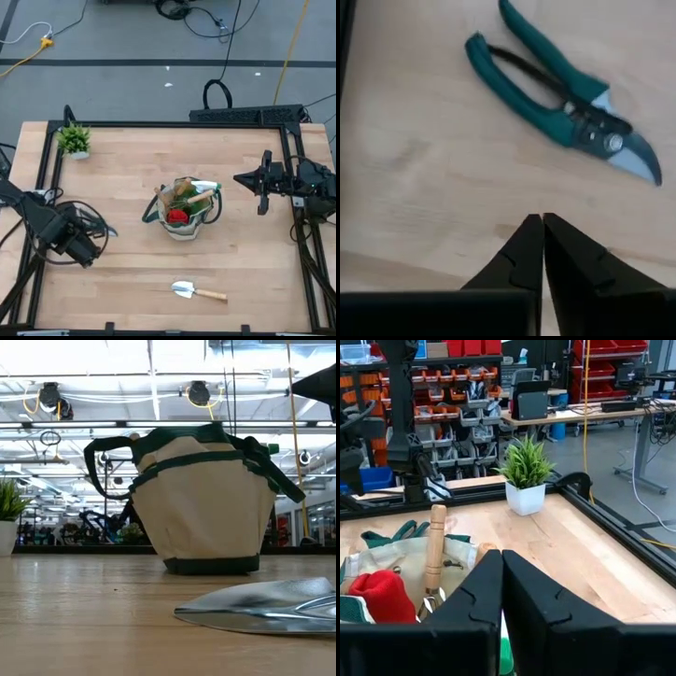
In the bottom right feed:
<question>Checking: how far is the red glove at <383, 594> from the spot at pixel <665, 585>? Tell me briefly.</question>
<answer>~40.9 cm</answer>
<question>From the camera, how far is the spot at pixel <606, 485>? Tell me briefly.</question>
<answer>About 325.3 cm from the camera.</answer>
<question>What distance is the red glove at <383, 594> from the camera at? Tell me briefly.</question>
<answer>I'd say 26.1 cm.</answer>
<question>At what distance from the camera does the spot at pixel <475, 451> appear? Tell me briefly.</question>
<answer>Approximately 243.0 cm.</answer>
